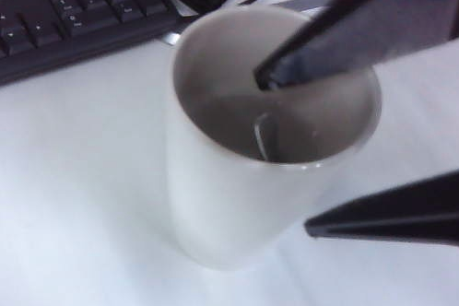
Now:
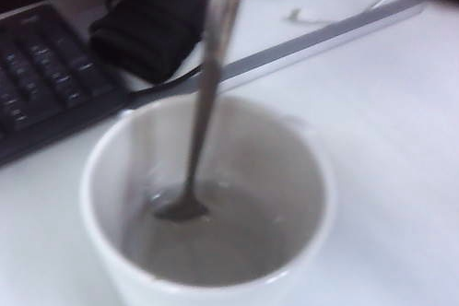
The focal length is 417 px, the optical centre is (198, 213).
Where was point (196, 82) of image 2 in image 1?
hidden
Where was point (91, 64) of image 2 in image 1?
out of view
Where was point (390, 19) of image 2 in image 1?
out of view
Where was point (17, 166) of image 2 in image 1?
[67, 72]
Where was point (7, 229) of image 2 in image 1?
[57, 128]
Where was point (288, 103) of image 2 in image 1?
hidden
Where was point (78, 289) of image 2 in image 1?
[120, 189]
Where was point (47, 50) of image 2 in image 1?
out of view
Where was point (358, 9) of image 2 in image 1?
out of view
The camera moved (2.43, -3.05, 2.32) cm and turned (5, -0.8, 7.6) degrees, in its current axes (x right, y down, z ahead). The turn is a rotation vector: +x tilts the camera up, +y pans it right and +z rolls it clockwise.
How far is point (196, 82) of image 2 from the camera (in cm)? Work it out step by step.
Same point in image 1: hidden, so can't triangulate
Depth by eye ≈ 34.1 cm
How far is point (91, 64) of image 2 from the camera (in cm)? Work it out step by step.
Same point in image 1: out of view, so can't triangulate
Depth by eye ≈ 31.5 cm
